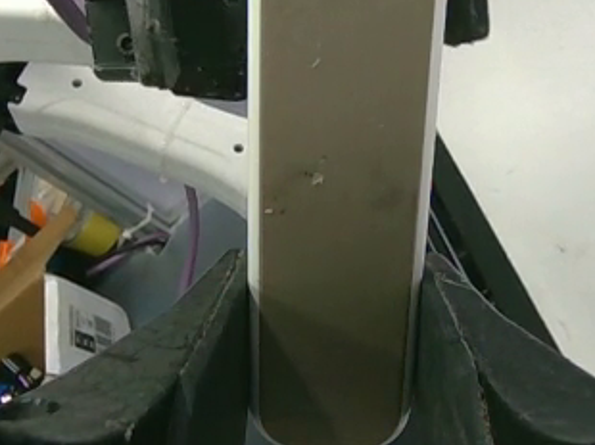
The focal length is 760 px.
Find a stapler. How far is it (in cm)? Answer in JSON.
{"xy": [344, 98], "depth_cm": 11.2}
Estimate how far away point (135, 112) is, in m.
0.515
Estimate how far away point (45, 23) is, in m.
0.410
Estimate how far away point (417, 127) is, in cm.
11.4
